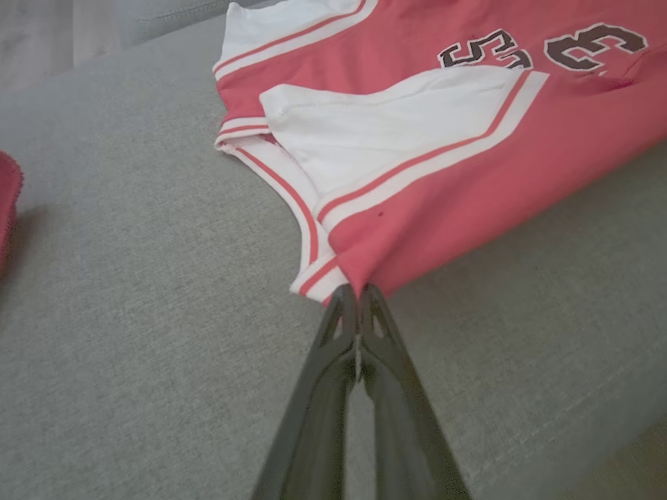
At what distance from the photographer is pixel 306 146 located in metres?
0.194

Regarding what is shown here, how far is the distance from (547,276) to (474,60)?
0.513ft

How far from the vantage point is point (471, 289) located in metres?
0.158

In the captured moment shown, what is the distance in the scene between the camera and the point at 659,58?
192mm

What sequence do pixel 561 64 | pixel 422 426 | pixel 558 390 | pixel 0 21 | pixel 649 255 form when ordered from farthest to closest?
1. pixel 0 21
2. pixel 561 64
3. pixel 649 255
4. pixel 558 390
5. pixel 422 426

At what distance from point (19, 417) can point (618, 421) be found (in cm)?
27.8

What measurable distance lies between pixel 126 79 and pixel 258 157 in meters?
0.178

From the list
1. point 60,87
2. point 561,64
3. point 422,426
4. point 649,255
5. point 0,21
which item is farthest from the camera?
point 0,21

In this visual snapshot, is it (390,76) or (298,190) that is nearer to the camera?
(298,190)

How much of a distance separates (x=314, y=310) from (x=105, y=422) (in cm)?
10.0

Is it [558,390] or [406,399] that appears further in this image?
[558,390]

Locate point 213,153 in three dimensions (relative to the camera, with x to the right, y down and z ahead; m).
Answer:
(-0.074, -0.059, 0.217)

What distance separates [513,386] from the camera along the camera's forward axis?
0.466 feet

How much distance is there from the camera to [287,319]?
15.8 centimetres

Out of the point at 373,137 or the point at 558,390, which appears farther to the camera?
the point at 373,137

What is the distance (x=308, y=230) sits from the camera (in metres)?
0.173

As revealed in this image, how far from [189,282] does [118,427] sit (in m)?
0.069

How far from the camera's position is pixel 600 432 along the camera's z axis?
5.75 inches

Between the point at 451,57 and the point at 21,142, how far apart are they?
323 mm

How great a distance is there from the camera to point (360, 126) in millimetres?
194

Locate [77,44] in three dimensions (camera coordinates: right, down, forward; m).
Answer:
(-0.982, -0.792, 1.346)

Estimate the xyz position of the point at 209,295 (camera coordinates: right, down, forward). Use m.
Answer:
(-0.060, 0.022, 0.167)

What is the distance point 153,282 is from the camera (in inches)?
6.85
